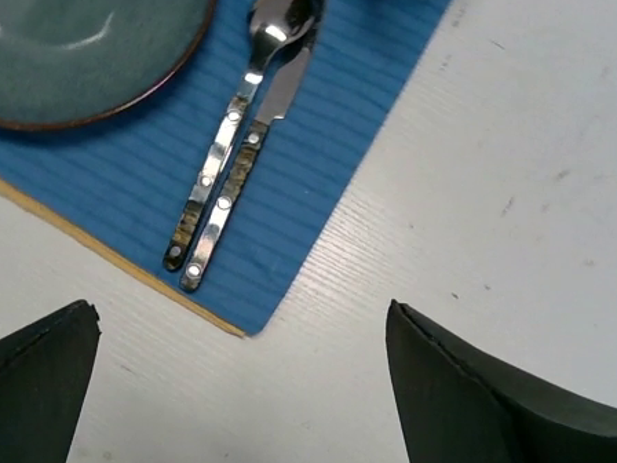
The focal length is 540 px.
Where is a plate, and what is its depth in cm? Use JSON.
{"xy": [35, 22], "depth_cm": 34.4}
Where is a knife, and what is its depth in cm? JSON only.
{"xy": [285, 84], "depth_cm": 34.9}
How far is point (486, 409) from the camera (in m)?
0.083
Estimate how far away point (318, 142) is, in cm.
34.3
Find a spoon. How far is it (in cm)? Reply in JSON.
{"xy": [283, 11], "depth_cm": 35.0}
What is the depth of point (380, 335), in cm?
33.6
